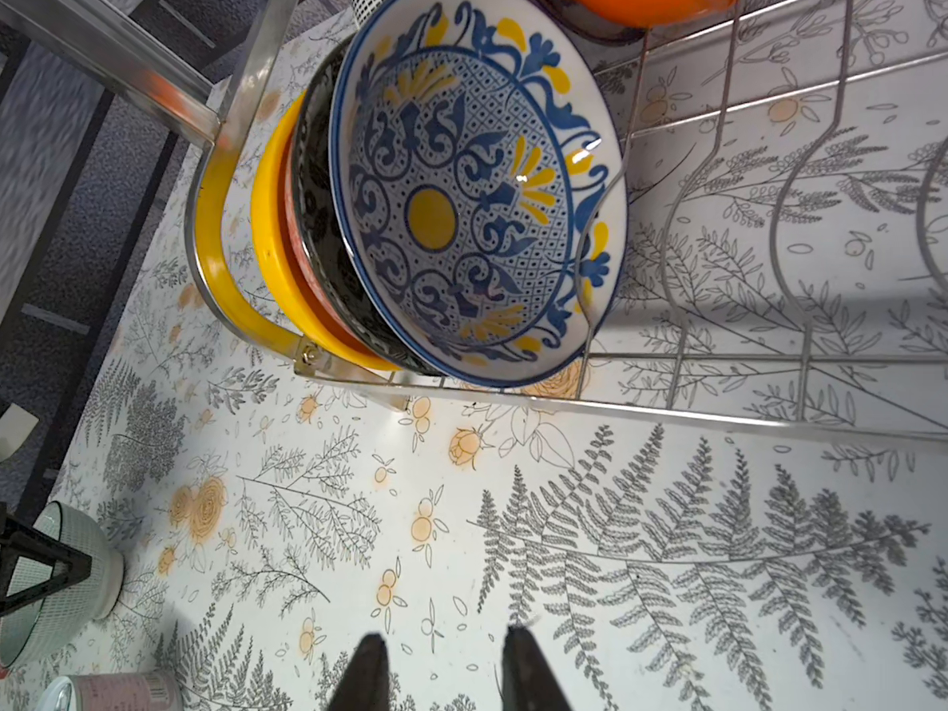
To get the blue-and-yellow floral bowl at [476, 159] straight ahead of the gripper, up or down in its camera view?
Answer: up
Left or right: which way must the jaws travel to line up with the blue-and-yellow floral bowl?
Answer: right
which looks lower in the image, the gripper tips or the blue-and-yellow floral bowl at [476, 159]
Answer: the gripper tips
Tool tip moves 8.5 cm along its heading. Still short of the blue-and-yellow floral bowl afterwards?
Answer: yes
